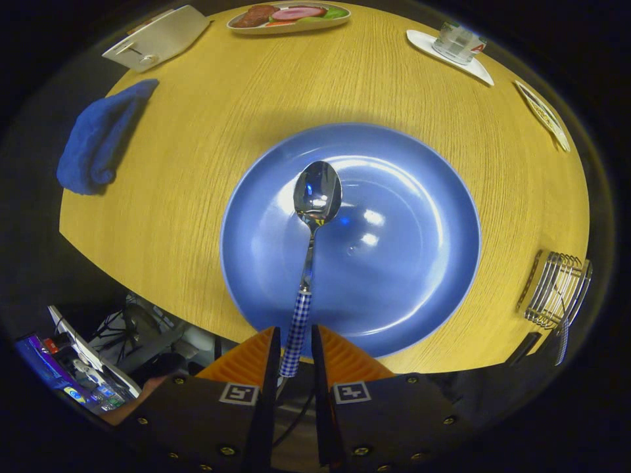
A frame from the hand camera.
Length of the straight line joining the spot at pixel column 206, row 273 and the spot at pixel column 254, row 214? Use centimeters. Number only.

9.1

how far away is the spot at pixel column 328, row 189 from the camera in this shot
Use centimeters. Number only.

15.5

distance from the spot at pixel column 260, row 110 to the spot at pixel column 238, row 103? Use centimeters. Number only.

3.2

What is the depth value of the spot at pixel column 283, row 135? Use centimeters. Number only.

17.5

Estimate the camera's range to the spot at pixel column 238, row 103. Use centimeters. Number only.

17.5

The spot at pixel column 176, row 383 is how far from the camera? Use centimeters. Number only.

5.4

